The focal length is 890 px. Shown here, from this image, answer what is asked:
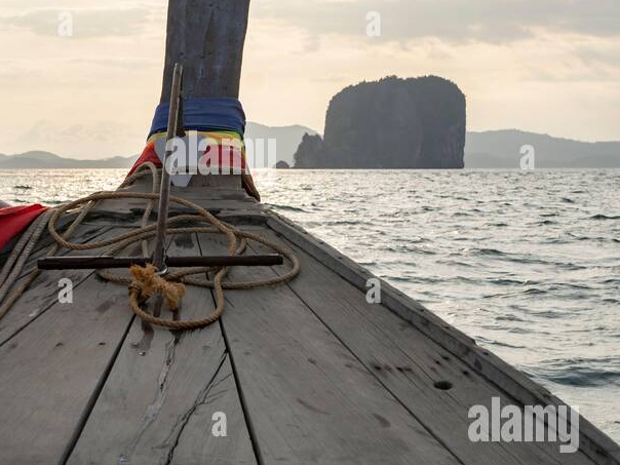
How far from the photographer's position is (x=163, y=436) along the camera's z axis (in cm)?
179

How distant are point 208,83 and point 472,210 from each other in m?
32.8

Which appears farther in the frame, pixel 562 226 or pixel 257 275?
pixel 562 226

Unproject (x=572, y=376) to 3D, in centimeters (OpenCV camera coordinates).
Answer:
(225, 124, 804)

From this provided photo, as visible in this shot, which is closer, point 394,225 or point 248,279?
point 248,279

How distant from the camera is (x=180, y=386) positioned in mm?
2118

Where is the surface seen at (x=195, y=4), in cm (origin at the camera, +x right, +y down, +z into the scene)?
(-66, -132, 510)

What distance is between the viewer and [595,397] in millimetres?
7391

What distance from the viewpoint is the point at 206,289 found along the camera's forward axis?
9.85 ft

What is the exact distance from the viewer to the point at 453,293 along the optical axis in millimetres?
12459

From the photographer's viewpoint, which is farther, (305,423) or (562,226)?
(562,226)

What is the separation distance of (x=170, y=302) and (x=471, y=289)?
10643 millimetres

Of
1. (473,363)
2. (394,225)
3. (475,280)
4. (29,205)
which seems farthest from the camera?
(394,225)

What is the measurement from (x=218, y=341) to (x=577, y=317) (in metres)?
9.28

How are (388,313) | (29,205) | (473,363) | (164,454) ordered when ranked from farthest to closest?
(29,205) > (388,313) > (473,363) > (164,454)

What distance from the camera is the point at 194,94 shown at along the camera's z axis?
5.01 metres

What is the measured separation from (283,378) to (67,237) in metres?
1.58

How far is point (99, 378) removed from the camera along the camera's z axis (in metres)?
2.14

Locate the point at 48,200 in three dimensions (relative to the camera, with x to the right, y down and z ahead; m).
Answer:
(-9.63, -1.17, 32.14)

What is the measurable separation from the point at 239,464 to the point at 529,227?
2706 cm

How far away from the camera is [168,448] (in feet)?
5.69

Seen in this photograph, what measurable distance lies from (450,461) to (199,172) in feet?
9.87

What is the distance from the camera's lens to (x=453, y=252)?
18.6 meters
